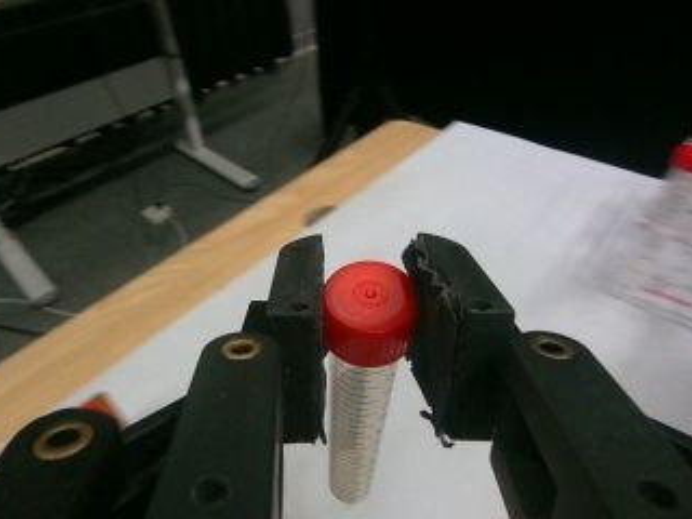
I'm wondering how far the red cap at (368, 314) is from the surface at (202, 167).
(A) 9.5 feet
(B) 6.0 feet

B

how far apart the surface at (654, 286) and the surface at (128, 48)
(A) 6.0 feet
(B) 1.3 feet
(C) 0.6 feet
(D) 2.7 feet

A

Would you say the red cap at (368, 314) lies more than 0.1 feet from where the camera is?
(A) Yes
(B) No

A

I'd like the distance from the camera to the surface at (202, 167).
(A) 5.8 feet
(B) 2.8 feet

A

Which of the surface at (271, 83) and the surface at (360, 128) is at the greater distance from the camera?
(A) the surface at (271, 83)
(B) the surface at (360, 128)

A

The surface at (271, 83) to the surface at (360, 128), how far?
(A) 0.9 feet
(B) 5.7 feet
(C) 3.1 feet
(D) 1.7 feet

C

